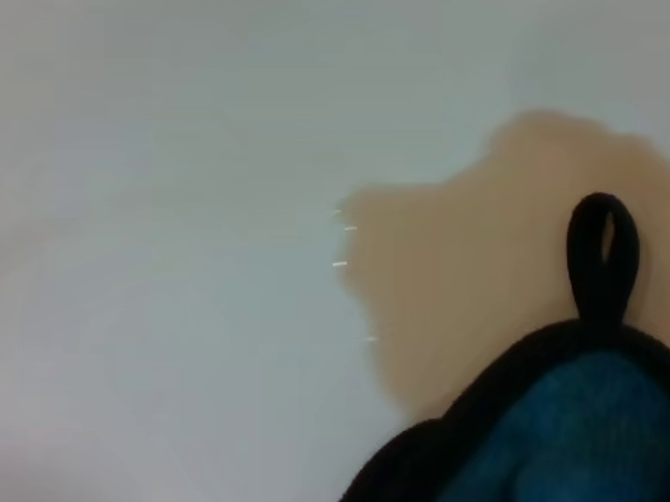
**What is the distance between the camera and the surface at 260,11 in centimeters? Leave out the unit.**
26.1

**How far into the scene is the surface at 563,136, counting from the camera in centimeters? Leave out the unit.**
23.7

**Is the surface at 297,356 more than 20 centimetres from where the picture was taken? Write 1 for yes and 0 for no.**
1

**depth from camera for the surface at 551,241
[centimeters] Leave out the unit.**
23.4

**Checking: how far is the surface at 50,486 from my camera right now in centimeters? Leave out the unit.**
25.1

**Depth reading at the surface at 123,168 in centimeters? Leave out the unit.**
26.3

